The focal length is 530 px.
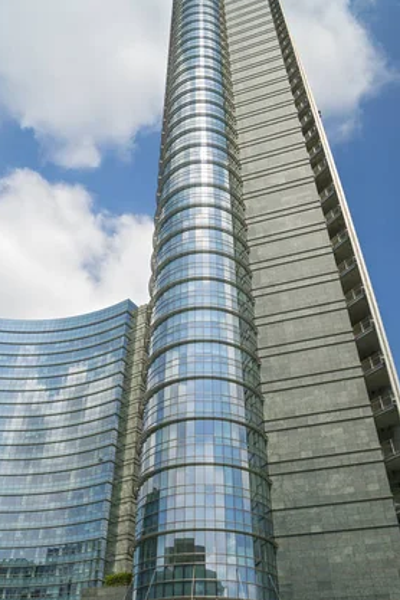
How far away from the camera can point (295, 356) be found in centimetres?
5296

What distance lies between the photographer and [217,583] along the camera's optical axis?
37.2 metres

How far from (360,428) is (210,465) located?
1363cm

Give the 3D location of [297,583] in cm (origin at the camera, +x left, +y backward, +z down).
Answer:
(-755, -4014, 2204)

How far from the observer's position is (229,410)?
47157mm

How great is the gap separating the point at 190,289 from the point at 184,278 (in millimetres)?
1757

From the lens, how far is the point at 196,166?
67.8m

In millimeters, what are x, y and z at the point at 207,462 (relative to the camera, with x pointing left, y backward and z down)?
(-654, -43263, 13542)

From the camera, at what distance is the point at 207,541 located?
128 ft

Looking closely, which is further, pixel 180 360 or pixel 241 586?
pixel 180 360

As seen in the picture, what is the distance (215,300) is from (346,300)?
13.9 meters

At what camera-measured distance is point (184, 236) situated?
200 ft

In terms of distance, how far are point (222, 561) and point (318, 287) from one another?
1181 inches

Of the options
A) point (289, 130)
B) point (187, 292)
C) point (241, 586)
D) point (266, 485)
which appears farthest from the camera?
point (289, 130)

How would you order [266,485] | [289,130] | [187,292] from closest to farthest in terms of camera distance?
[266,485], [187,292], [289,130]

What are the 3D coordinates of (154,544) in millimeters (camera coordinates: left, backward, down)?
(3540, -40120, 19112)

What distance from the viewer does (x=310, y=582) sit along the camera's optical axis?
39.8 m

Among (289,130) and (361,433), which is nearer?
(361,433)

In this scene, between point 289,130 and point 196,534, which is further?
point 289,130

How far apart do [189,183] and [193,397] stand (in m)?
29.8

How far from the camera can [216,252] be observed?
5891cm

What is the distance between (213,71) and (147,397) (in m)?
53.7

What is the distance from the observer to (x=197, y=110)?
247 ft
